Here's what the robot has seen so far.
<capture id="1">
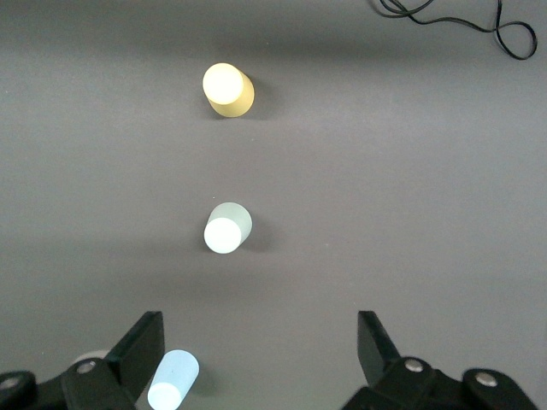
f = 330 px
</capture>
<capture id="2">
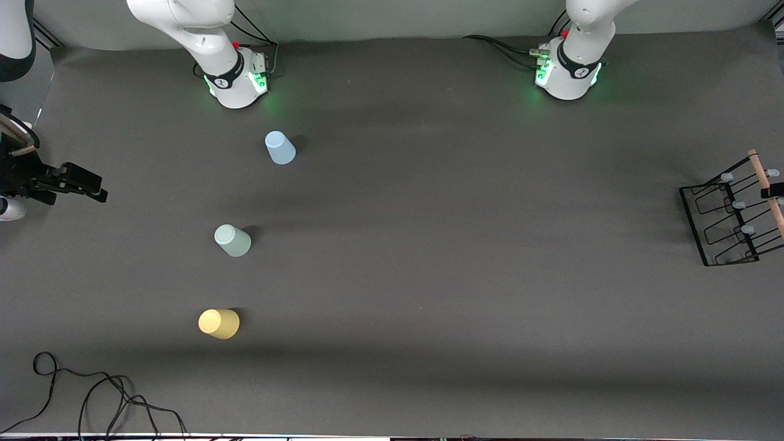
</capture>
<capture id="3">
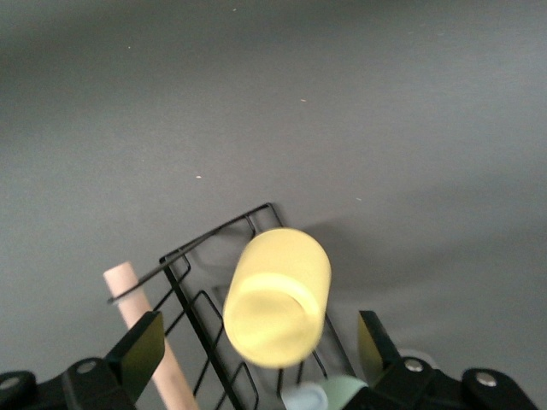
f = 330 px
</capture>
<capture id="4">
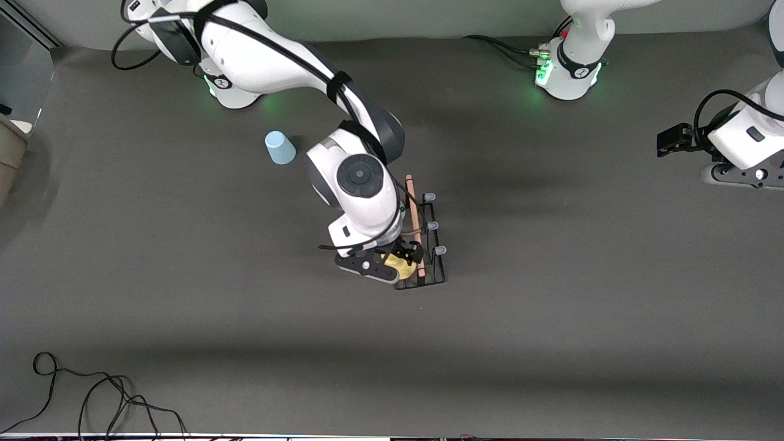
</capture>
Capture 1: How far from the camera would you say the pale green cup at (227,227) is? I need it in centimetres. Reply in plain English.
Depth: 49.4cm.
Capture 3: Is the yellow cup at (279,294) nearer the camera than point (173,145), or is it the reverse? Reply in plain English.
It's the yellow cup at (279,294).
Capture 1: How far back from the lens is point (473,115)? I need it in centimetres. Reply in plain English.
The camera is 54.8cm from point (473,115).
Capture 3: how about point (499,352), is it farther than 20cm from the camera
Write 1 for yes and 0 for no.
1
